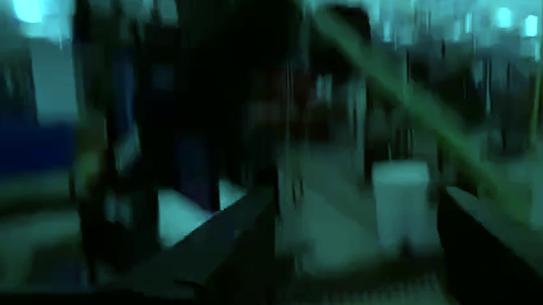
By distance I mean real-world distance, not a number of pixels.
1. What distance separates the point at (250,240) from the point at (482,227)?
46 millimeters
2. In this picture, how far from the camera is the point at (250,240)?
81 millimeters
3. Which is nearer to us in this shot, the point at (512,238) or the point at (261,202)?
the point at (512,238)
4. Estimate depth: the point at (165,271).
65 millimeters
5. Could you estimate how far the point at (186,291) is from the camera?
59 millimeters
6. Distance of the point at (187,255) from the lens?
69 millimeters
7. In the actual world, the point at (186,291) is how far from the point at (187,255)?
11 millimeters
